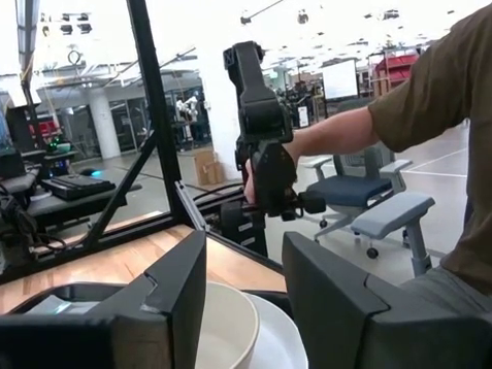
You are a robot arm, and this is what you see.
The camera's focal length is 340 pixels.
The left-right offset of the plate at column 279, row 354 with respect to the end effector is 2.2 inches right.
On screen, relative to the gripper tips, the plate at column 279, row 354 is lower.
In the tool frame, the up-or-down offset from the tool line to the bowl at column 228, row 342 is 8.9 inches down.
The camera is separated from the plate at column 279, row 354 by 13.6 inches.
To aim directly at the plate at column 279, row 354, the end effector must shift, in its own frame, down.
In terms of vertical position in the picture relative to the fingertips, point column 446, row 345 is further down.
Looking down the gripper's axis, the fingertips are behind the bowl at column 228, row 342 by 7.2 inches.
